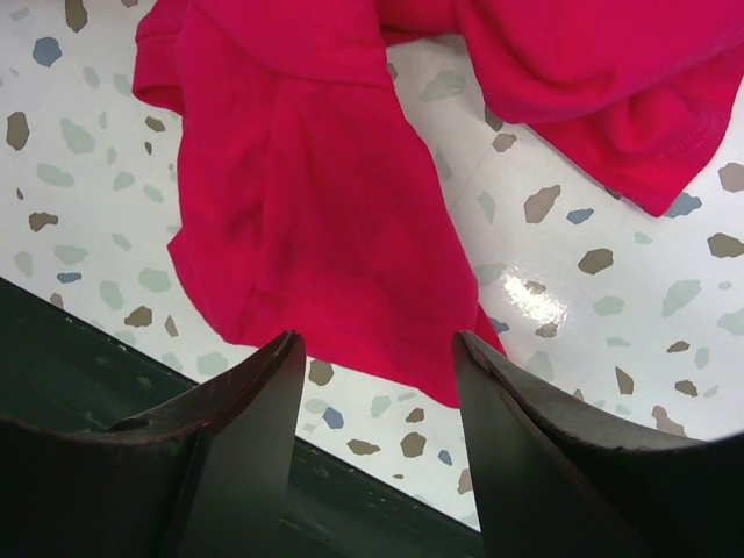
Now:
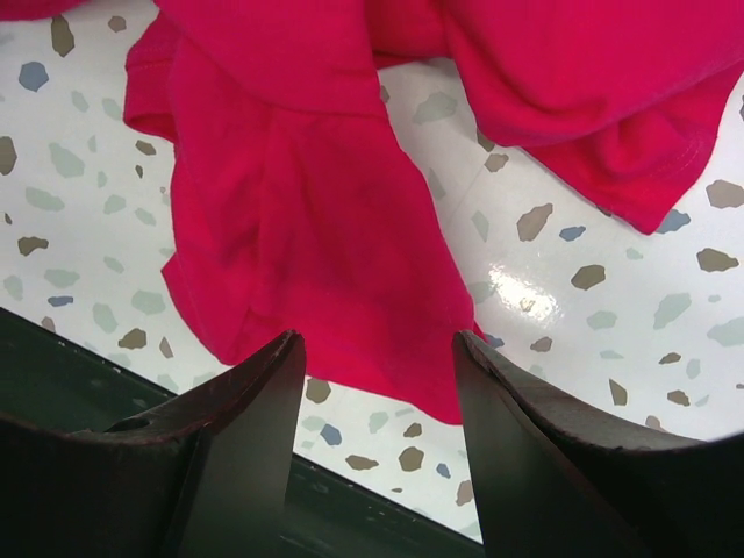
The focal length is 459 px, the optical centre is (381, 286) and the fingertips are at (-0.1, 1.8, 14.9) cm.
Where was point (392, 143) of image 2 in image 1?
[398, 114]
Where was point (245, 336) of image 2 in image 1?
[249, 314]
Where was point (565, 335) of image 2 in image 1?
[571, 320]
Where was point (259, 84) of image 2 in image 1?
[266, 51]
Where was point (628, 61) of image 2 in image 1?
[638, 33]
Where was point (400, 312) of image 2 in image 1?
[404, 291]
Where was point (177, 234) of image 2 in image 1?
[182, 207]
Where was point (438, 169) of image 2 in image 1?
[445, 148]
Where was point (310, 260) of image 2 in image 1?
[315, 237]
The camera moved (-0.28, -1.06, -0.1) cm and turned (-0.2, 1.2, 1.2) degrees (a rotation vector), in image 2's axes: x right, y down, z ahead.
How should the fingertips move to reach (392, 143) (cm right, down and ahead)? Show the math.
Match in image 1: (398, 114)
Lens distortion: small
Without the rotation = (398, 114) rotated by (0.2, -1.2, -1.2) degrees = (385, 112)
Parallax in y = 112 − 143 = -31 px
Pixels from centre = 112 − 286 = -174 px
Depth = (focal length × move down − pixels from centre × move ahead) ÷ parallax = (459 × (-1.06) − (-174) × (-0.1)) ÷ (-31) = (-486.54 − 17.4) ÷ (-31) = -503.94 ÷ (-31) = 16.3 cm
Right of the camera = (x − centre x) × depth ÷ focal length = (392 − 381) × 16.3 ÷ 459 = 0.4 cm
Down from the camera = (y − centre y) × depth ÷ focal length = (143 − 286) × 16.3 ÷ 459 = -5.1 cm
Offset = (right, down, depth) − fingertips = (0.4, -5.1, 16.3) − (-0.1, 1.8, 14.9) = (0.5, -6.9, 1.4) cm
Would the fingertips close on that exact spot? no
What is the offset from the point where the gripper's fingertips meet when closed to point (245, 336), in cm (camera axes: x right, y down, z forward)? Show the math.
Match in image 1: (249, 314)
Lens distortion: small
Without the rotation = (249, 314) rotated by (0.2, -1.2, -1.2) degrees = (239, 315)
Parallax in y = 315 − 336 = -21 px
Pixels from centre = 315 − 286 = 29 px
Depth = (focal length × move down − pixels from centre × move ahead) ÷ parallax = (459 × (-1.06) − 29 × (-0.1)) ÷ (-21) = (-486.54 − (-2.9)) ÷ (-21) = -483.64 ÷ (-21) = 23.0 cm
Right of the camera = (x − centre x) × depth ÷ focal length = (245 − 381) × 23.0 ÷ 459 = -6.8 cm
Down from the camera = (y − centre y) × depth ÷ focal length = (336 − 286) × 23.0 ÷ 459 = 2.5 cm
Offset = (right, down, depth) − fingertips = (-6.8, 2.5, 23.0) − (-0.1, 1.8, 14.9) = (-6.7, 0.7, 8.1) cm
Would the fingertips close on that exact spot? no
